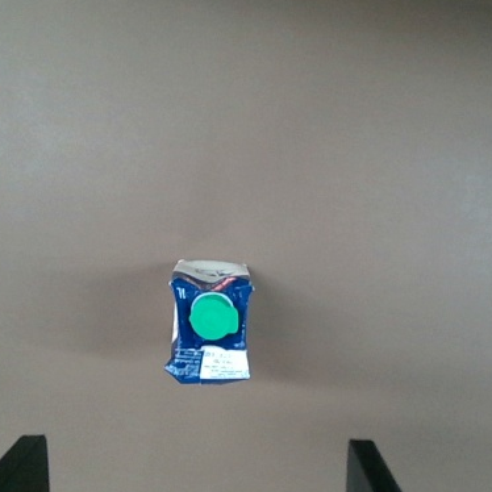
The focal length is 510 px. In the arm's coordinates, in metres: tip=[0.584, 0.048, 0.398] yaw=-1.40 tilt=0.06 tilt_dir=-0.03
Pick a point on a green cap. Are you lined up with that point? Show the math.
Green cap: pixel (213, 317)
Going straight down, the gripper lands at: (214, 336)
Offset right in the image ≈ 0.000 m
Offset up in the image ≈ 0.013 m
Image right, in the arm's axes = (cos(yaw), sin(yaw)) = (cos(-1.40), sin(-1.40)) = (0.170, -0.985)
Image up, in the arm's axes = (-sin(yaw), cos(yaw)) = (0.985, 0.170)
Move = offset right · image right + offset up · image up = 0.000 · (0.170, -0.985) + 0.013 · (0.985, 0.170) = (0.013, 0.002) m
Goal = tip + move = (0.584, 0.048) + (0.013, 0.002) = (0.597, 0.050) m
Length of the move = √(0.013² + 0.002²) = 0.013 m
Lined up (within 0.02 m)? 0.013 < 0.02, so yes
